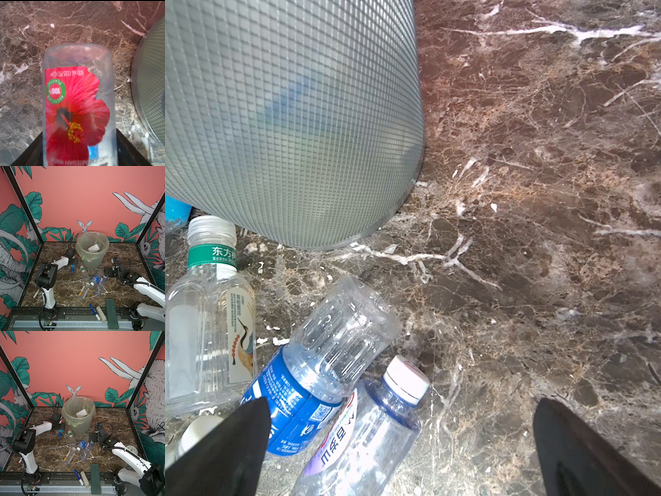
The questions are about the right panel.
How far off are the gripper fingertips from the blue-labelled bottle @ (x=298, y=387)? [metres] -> It measures 0.123 metres.
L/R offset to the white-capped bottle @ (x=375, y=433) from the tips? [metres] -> Best guess: 0.014 metres left.
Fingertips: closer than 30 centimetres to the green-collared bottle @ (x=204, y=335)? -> Yes.
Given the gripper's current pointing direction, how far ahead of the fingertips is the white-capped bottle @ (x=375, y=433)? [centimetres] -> About 5.3 centimetres along the axis.
